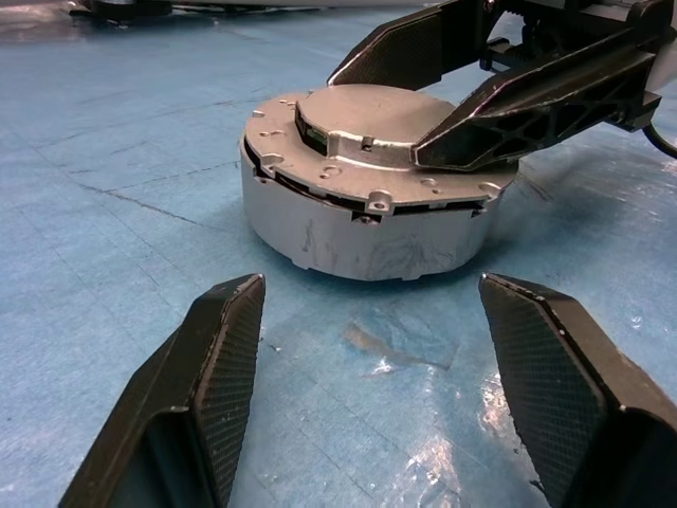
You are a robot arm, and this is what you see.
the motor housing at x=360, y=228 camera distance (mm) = 118
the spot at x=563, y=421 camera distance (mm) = 69
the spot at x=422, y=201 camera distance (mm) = 115
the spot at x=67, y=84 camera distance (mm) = 292
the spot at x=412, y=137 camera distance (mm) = 127
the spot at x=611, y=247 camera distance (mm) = 167
